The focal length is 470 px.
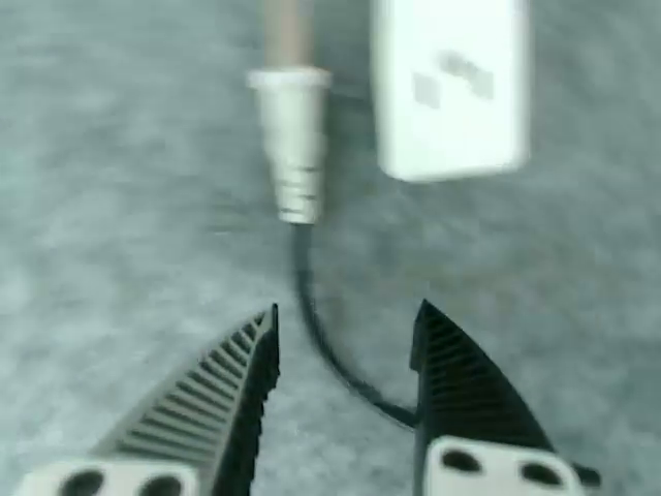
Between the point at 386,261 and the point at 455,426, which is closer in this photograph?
the point at 455,426

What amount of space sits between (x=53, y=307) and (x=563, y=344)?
15.9 cm

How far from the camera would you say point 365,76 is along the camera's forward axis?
0.125 metres

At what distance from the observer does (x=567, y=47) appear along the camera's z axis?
0.372 feet

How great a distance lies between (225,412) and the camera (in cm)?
8.7

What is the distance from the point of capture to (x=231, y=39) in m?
0.128

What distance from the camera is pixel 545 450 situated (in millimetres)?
80

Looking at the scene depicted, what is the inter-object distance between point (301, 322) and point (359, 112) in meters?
0.063

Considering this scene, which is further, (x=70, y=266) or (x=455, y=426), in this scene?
(x=70, y=266)

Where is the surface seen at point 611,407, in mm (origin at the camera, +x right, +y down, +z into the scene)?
(89, 50, 143)

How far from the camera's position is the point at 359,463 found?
15.3 cm

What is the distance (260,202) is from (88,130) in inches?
2.13

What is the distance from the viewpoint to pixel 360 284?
135 mm

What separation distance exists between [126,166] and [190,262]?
0.111 ft

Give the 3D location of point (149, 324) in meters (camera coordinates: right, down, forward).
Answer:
(-0.056, 0.026, 0.153)

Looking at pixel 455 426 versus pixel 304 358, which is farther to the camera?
pixel 304 358

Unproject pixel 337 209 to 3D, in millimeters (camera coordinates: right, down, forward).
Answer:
(5, -10, 131)

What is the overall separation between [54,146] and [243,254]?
0.210ft

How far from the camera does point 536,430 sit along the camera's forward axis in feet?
0.276

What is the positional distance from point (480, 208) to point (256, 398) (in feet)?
0.249

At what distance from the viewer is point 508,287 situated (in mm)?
134
